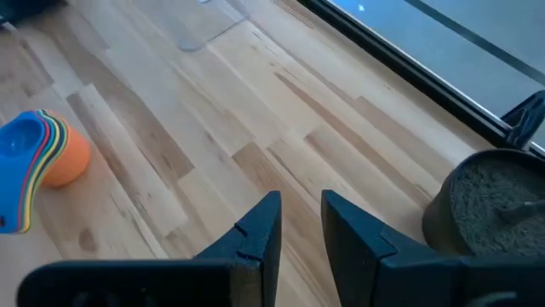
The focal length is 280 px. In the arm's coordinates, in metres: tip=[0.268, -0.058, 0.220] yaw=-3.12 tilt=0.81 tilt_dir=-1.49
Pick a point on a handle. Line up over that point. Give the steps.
Handle: pixel (524, 118)
Going straight down, the gripper lands at: (300, 258)
Gap right in the picture: about 0.291 m
Gap up in the picture: about 0.164 m
Picture right, in the arm's axes = (cos(yaw), sin(yaw)) = (cos(-3.12), sin(-3.12)) = (-1.000, -0.022)
Picture up, in the arm's axes = (-sin(yaw), cos(yaw)) = (0.022, -1.000)
Move = gap right * picture right + gap up * picture up = 0.291 * (-1.000, -0.022) + 0.164 * (0.022, -1.000) = (-0.287, -0.170) m
Goal = tip + move = (0.268, -0.058) + (-0.287, -0.170) = (-0.019, -0.228) m
Length of the move = sqrt((-0.287)^2 + (-0.170)^2) = 0.334 m
Lined up before the move (within 0.02 m)? 0.334 >= 0.02, so no
